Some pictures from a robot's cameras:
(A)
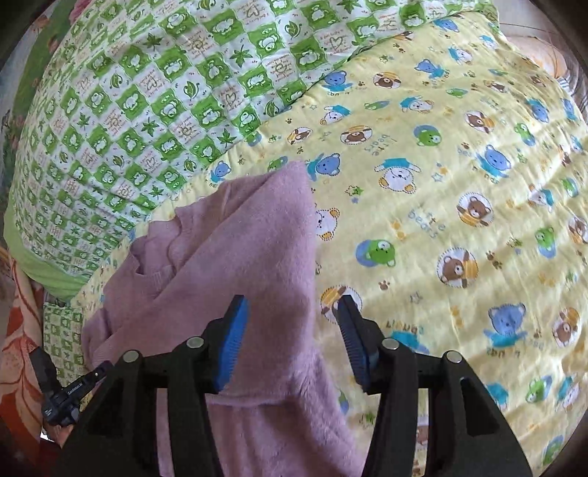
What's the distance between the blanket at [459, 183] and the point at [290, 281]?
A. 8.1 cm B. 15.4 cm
B
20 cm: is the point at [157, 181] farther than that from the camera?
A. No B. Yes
B
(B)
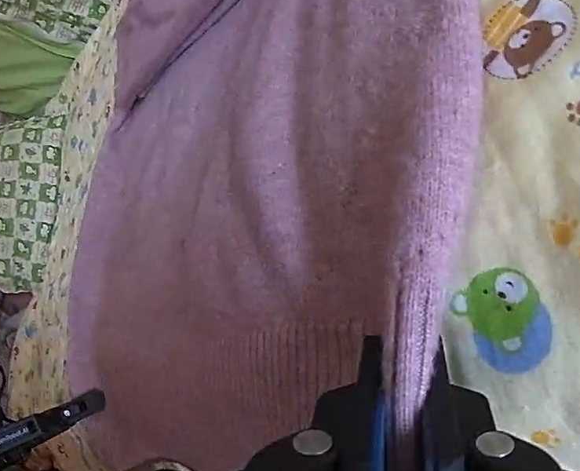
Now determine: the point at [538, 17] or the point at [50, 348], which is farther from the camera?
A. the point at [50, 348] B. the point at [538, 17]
A
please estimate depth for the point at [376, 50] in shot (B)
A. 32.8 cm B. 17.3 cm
B
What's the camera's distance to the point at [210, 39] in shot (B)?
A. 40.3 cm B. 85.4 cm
A
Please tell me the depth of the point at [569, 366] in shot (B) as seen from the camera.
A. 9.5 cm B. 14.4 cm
A
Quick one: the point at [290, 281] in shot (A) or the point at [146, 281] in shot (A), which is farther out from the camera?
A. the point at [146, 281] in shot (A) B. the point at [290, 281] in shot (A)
A
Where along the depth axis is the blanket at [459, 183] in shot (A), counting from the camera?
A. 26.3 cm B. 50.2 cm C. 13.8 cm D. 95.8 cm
C
